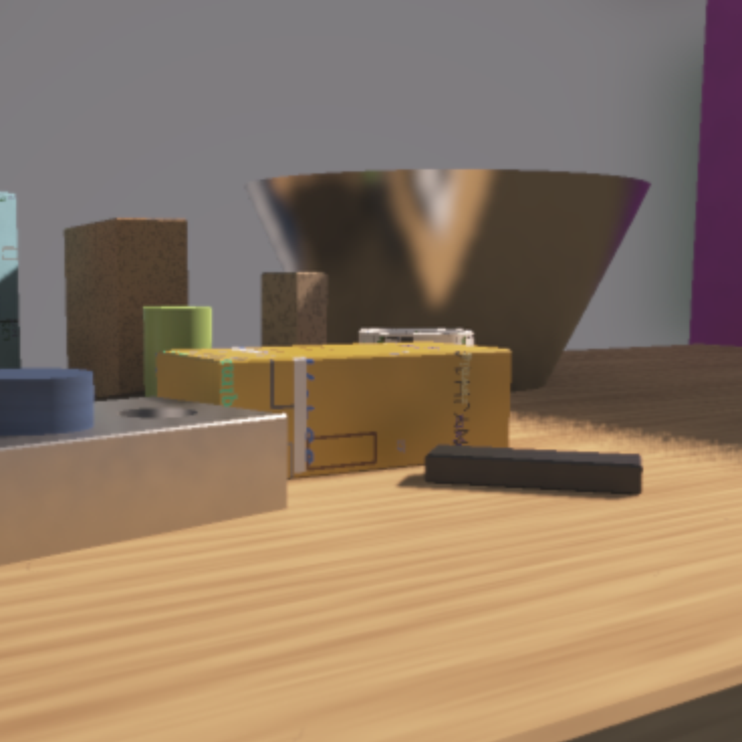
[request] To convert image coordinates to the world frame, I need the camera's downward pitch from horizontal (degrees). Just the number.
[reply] 5
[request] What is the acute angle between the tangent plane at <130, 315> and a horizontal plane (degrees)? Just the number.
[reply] 90
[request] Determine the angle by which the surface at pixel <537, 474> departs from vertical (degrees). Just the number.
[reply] 0
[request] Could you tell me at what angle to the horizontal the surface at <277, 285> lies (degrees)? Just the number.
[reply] 89
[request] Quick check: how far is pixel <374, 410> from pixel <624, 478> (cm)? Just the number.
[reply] 7.9
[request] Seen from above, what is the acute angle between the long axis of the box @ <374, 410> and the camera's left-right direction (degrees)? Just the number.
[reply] 34
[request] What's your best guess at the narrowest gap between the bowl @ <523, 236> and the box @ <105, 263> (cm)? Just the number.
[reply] 6.2
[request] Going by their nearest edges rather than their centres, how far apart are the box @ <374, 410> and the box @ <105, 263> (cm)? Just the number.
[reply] 13.2
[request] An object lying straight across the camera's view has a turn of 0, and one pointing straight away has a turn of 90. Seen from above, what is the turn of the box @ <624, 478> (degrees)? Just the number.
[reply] 13
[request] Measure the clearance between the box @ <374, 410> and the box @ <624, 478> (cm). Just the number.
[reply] 1.0
